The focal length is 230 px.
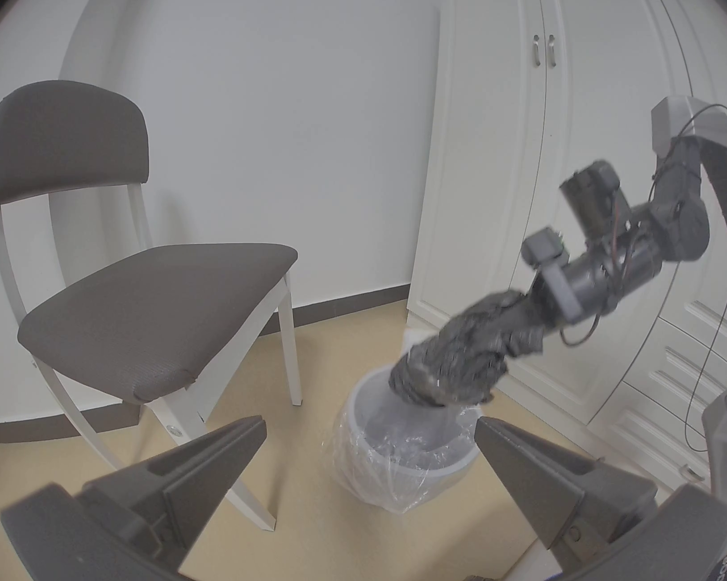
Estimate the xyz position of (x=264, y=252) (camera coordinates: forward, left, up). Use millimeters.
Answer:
(385, 173, 68)

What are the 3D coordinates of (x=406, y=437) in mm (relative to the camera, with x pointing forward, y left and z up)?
(433, -91, -313)

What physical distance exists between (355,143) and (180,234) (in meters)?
0.689

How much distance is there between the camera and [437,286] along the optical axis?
0.843 m

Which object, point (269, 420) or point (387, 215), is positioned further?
point (387, 215)

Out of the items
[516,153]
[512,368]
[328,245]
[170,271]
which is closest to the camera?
[170,271]

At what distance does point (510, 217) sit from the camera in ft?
1.890

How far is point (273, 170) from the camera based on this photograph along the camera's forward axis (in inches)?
27.23

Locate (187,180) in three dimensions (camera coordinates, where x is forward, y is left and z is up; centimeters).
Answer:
(55.2, 52.1, 33.5)

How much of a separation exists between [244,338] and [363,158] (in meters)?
0.838

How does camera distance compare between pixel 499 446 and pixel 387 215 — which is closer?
pixel 499 446

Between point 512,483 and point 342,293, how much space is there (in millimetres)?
1005

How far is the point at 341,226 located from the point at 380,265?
0.292 m

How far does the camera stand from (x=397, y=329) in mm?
1003

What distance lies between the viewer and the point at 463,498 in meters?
0.363

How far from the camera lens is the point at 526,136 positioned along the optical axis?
0.478 metres

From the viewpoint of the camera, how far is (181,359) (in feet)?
0.442

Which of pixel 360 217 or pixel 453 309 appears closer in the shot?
pixel 453 309

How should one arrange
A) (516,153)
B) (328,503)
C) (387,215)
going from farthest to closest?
(387,215)
(516,153)
(328,503)

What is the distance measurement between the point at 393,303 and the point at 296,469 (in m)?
0.942

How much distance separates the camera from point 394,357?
2.718ft

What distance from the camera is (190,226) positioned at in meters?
0.607

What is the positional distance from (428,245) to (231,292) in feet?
2.443
